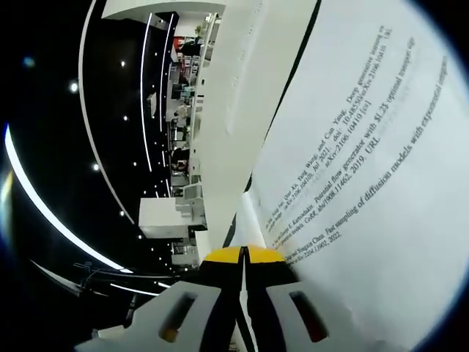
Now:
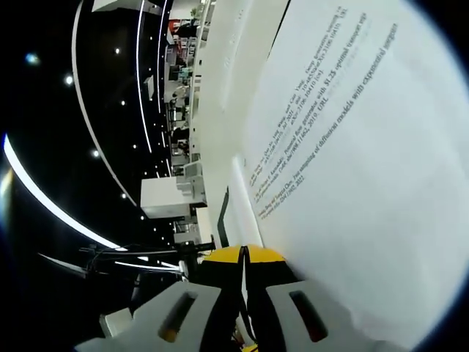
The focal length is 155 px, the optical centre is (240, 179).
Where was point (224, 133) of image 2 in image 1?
[230, 160]
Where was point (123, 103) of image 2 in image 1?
[125, 118]
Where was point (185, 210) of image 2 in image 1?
[184, 232]
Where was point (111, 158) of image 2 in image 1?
[110, 173]
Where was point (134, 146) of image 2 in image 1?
[134, 163]
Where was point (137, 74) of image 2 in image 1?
[140, 89]
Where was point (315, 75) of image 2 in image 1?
[361, 106]
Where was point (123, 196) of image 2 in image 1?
[121, 213]
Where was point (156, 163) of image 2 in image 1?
[155, 183]
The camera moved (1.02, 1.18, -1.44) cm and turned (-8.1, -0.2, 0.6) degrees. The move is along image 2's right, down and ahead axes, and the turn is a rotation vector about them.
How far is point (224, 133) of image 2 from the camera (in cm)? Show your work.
Match in image 1: (230, 160)
Lens distortion: small
Corrected for the turn = (230, 160) rotated by (8.1, 0.2, -0.6) degrees = (230, 137)
Parallax in x = 230 − 224 = 6 px, too small to triangulate
Depth ≈ 23.9 cm
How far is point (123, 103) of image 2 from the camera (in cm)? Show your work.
Match in image 1: (125, 118)
Lens distortion: too large to triangulate
Depth ≈ 278.0 cm
